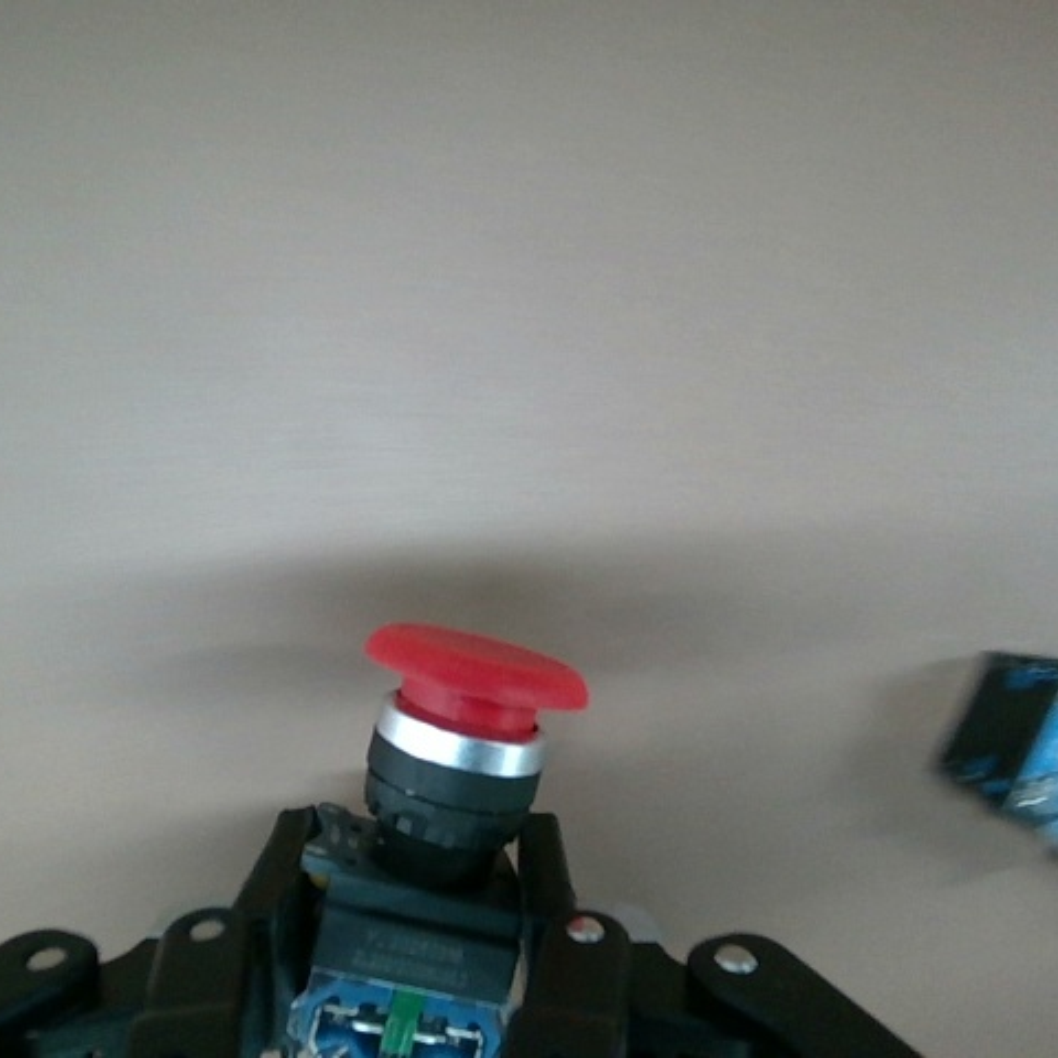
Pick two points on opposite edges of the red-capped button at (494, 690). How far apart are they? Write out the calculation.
Real span ≈ 3.7 cm
Edge pixels: (373, 660), (570, 709)
Span in pixels = √((570 − 373)² + (709 − 660)²) = 203 px
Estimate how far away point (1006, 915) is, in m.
0.204
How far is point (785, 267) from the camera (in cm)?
19.6
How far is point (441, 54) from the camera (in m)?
0.190
